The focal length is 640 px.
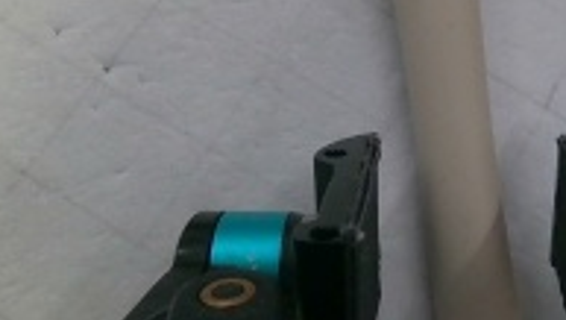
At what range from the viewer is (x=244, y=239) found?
0.079 metres

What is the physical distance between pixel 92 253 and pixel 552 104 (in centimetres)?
8.7

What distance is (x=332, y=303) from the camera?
70 millimetres

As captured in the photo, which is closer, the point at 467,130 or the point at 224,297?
the point at 224,297

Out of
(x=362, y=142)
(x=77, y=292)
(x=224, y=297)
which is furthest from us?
(x=77, y=292)

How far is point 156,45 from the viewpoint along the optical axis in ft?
0.400

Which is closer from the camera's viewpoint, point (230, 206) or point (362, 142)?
point (362, 142)

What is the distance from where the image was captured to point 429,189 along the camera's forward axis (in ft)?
0.359

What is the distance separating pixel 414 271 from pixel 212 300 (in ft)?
0.167

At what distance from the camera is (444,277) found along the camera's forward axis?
0.346 feet

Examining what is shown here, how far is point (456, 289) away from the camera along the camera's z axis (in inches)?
4.11

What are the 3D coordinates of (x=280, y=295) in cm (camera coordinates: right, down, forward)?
(0.0, 1.4, 7.0)

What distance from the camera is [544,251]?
0.109 metres

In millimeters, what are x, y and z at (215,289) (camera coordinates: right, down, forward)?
(-7, 14, 72)

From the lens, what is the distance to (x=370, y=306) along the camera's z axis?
8.1cm

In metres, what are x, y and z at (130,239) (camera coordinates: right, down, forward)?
(-0.025, 0.013, 0.114)

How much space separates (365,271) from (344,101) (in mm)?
49

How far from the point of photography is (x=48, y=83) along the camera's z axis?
0.121 meters

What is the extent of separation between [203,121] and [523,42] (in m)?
0.062

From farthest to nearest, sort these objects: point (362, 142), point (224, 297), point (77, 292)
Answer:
1. point (77, 292)
2. point (362, 142)
3. point (224, 297)

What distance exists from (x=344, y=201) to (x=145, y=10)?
0.218ft
